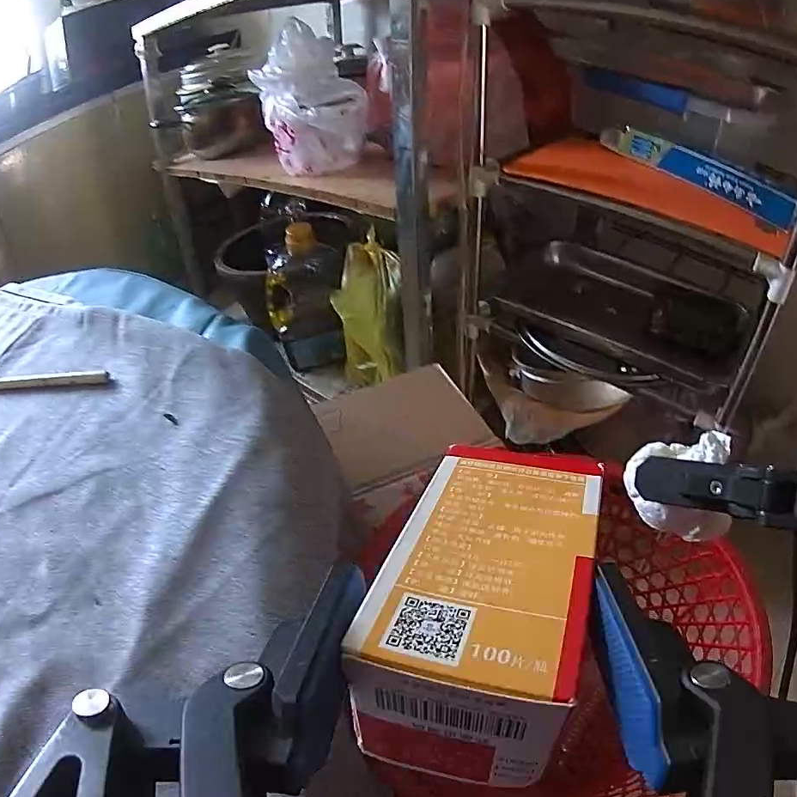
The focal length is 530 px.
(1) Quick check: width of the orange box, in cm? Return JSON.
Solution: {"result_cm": 4.4}
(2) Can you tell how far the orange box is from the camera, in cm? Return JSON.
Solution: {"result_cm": 9.4}
